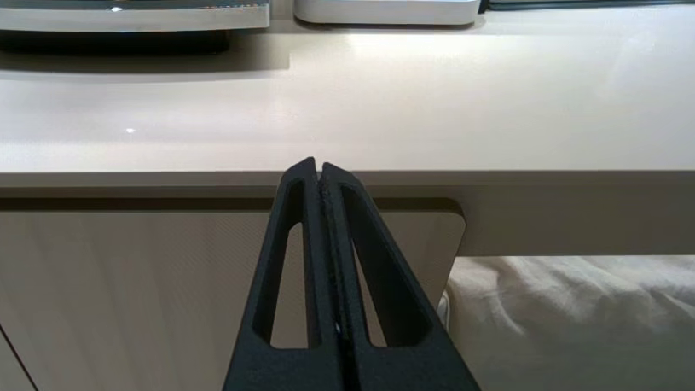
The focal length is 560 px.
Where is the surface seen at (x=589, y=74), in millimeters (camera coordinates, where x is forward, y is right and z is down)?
(532, 213, -108)

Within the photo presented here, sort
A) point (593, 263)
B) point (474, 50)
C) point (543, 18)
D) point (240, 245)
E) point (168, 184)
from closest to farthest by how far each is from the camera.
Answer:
point (168, 184) → point (240, 245) → point (474, 50) → point (543, 18) → point (593, 263)

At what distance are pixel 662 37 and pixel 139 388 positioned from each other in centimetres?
64.7

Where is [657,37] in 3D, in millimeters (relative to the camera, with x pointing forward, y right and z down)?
(604, 305, -158)

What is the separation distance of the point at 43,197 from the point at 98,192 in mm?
42

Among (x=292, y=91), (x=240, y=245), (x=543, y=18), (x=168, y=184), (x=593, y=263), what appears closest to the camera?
(x=168, y=184)

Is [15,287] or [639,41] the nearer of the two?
[15,287]

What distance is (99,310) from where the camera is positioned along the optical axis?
18.37 inches

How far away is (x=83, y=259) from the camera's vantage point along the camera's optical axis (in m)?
0.42

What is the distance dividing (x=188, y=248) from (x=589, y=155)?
1.022ft

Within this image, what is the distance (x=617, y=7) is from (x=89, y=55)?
55.8 centimetres

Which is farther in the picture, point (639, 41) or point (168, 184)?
point (639, 41)

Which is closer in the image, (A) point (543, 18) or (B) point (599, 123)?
(B) point (599, 123)

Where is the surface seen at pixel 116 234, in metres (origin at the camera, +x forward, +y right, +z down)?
(0.406, -0.178, 0.030)

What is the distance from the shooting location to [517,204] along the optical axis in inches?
17.55

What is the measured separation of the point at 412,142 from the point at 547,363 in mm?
505

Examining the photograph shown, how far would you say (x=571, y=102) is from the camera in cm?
49.7

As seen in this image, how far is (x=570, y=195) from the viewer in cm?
44.4

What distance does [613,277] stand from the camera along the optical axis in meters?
0.79

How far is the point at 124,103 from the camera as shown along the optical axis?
1.420ft

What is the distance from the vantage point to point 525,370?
2.603 ft

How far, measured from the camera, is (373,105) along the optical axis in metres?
0.47

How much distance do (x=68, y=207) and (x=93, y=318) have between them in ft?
0.45
